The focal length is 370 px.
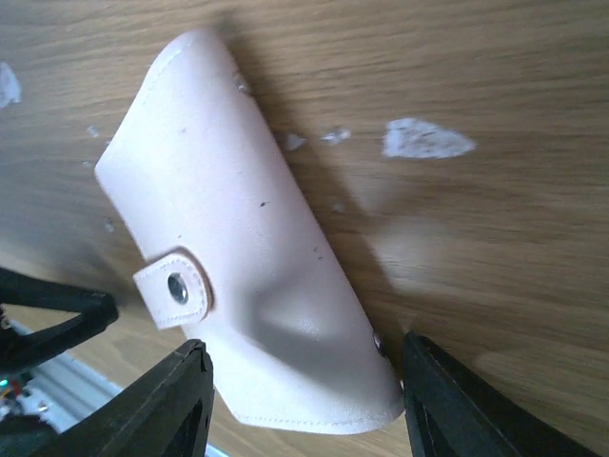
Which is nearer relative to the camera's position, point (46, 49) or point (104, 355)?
point (46, 49)

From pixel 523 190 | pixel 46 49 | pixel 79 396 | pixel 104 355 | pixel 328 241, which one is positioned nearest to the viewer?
pixel 523 190

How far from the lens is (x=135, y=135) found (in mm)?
107

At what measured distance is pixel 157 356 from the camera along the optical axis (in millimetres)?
180

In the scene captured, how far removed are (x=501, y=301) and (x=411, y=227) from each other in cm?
2.5

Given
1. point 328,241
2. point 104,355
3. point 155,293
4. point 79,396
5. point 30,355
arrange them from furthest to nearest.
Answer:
1. point 79,396
2. point 104,355
3. point 30,355
4. point 155,293
5. point 328,241

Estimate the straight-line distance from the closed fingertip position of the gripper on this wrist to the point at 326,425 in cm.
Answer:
1.9

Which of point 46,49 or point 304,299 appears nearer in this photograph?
point 304,299

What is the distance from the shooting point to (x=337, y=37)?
8.1cm

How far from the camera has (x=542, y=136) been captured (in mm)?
66

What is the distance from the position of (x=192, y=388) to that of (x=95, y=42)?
121 millimetres

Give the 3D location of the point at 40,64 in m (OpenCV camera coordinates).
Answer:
(-0.111, -0.069, 0.154)

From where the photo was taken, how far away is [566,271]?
0.231ft

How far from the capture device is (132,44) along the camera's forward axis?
0.388 ft

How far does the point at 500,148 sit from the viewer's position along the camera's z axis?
0.230ft

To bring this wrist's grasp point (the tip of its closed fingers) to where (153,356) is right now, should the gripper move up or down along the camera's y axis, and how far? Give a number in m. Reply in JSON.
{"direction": "down", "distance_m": 0.029}

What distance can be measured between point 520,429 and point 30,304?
0.186m

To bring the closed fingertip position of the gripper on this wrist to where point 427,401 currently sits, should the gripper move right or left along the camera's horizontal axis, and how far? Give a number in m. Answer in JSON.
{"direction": "right", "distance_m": 0.025}

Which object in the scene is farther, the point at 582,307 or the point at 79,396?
the point at 79,396

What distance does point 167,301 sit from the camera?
0.386ft

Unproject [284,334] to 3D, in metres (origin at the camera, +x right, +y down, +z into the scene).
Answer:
(-0.005, 0.027, 0.095)

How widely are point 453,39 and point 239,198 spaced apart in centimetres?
5.6

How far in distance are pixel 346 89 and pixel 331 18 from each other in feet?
0.049

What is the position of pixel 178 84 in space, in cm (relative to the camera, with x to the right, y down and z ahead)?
(-3.2, -3.6, 9.3)

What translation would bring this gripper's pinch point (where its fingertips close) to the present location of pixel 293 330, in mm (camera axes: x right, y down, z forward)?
(-4, -8, -3)

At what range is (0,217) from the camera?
0.804 feet
